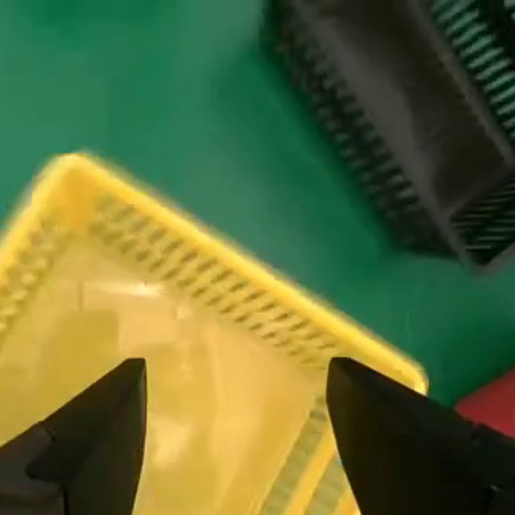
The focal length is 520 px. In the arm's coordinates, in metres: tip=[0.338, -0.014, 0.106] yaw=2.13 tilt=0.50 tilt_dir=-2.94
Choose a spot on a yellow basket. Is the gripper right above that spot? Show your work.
Yellow basket: pixel (193, 383)
Going straight down, the gripper lands at: (166, 361)
Gap right in the picture: about 0.012 m
Gap up in the picture: about -0.010 m
Picture right, in the arm's axes = (cos(yaw), sin(yaw)) = (cos(2.13), sin(2.13)) = (-0.531, 0.848)
Picture up, in the arm's axes = (-sin(yaw), cos(yaw)) = (-0.848, -0.531)
Move = gap right * picture right + gap up * picture up = 0.012 * (-0.531, 0.848) + (-0.010) * (-0.848, -0.531) = (0.002, 0.015) m
Target = tip + move = (0.338, -0.014) + (0.002, 0.015) = (0.340, 0.001) m
Length of the move = sqrt(0.002^2 + 0.015^2) = 0.015 m
Lined up (within 0.02 m)? 0.015 < 0.02, so yes
